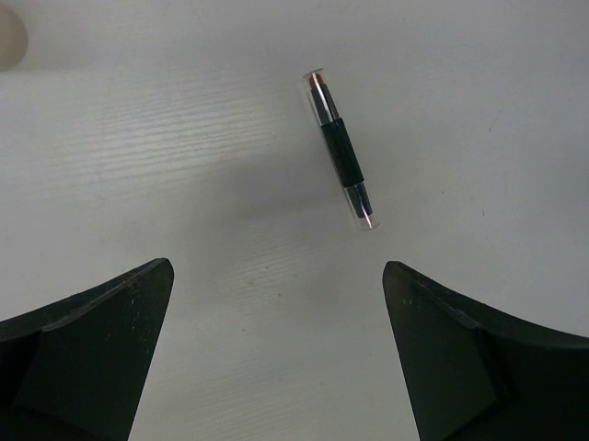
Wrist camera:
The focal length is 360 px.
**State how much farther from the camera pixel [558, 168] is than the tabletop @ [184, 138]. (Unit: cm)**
By about 5.0 cm.

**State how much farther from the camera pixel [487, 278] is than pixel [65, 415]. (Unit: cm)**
By about 22.8 cm.

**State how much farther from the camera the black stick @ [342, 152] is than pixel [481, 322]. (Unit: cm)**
By about 17.6 cm.

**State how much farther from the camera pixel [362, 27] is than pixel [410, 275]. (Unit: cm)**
By about 13.3 cm.

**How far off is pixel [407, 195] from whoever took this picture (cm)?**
Roughly 28.4 cm from the viewpoint.

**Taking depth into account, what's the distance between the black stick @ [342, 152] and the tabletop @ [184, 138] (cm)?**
Just about 11.2 cm.

